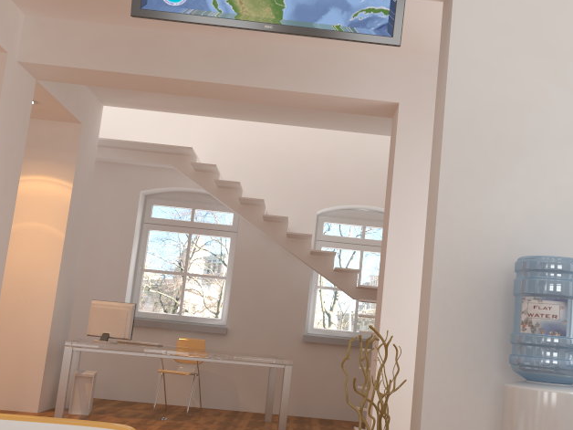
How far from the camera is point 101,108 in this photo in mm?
9463

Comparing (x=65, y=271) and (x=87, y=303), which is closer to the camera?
(x=65, y=271)

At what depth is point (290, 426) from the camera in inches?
356

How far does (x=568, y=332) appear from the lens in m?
3.55

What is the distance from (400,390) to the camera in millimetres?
6346

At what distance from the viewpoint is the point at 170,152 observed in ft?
32.3

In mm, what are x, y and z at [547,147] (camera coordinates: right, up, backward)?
(1357, 350, -4107)

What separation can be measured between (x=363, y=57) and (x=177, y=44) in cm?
155

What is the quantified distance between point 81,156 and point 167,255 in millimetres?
3942

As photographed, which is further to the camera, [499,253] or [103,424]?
[499,253]

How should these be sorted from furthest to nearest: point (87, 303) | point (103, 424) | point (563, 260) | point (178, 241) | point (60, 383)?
point (178, 241)
point (87, 303)
point (60, 383)
point (563, 260)
point (103, 424)

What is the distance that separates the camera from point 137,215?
10.6 m

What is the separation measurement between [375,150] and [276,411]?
11.7ft

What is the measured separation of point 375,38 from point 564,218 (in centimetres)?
134

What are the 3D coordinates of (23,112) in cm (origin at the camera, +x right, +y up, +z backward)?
(-222, 87, -705)

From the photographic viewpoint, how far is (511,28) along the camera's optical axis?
4.20 metres

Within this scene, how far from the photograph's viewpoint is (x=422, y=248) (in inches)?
256

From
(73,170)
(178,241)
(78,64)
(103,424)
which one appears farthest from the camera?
(178,241)

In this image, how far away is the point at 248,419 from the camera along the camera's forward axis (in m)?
9.38

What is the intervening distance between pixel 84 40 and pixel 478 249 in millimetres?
4131

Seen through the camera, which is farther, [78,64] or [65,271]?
[65,271]

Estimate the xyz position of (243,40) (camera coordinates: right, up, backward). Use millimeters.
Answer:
(-359, 1456, -6770)

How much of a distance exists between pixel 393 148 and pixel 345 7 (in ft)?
9.00
